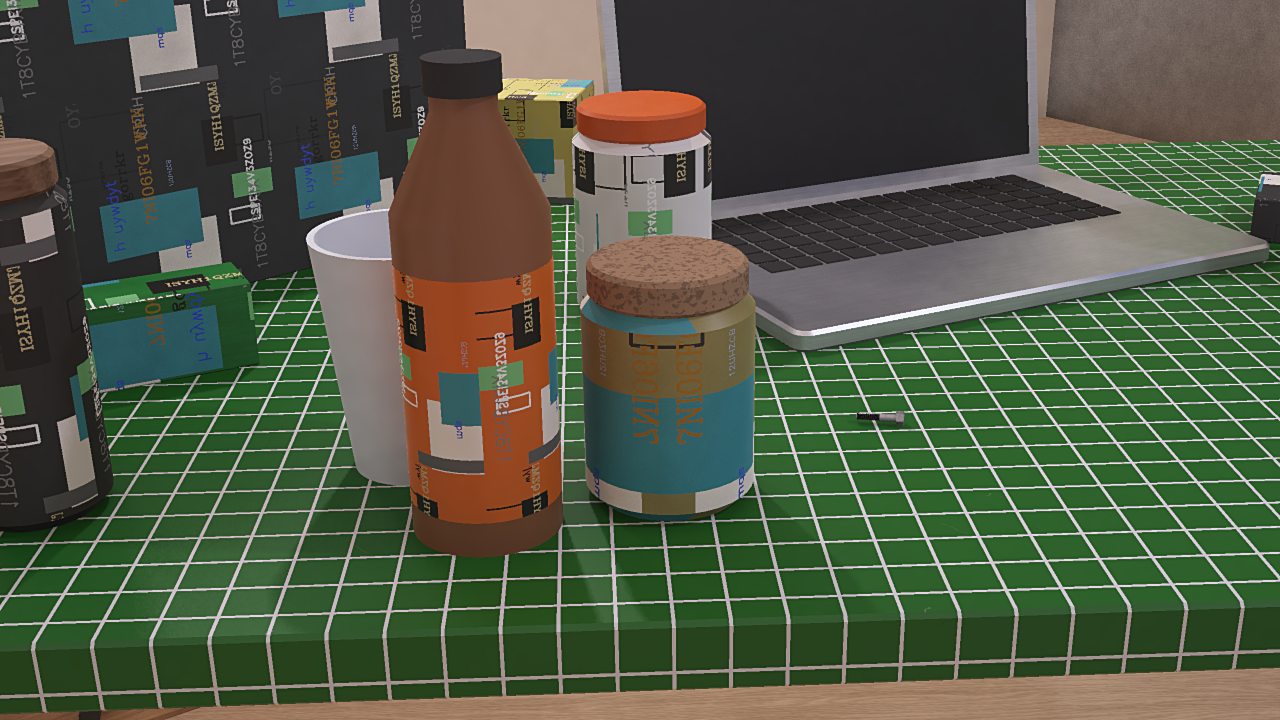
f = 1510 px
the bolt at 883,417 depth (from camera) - 28 inches
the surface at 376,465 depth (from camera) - 26 inches
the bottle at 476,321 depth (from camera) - 22 inches
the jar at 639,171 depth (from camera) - 32 inches
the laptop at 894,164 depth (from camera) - 42 inches
